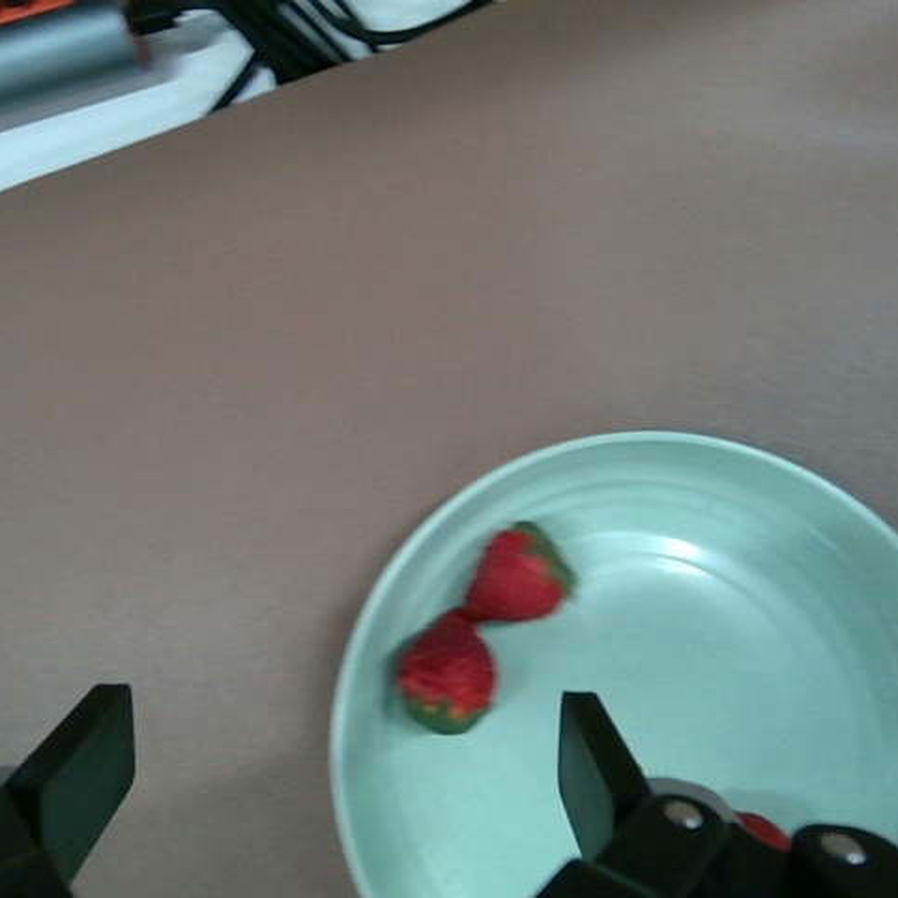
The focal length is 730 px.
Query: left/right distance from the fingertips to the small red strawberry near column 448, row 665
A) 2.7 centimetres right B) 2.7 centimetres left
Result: A)
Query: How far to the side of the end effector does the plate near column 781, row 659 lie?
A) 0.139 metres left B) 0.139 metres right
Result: B)
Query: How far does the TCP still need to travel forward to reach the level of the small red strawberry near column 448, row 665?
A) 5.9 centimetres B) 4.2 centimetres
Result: A)
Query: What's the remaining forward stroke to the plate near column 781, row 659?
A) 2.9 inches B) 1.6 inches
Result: A)
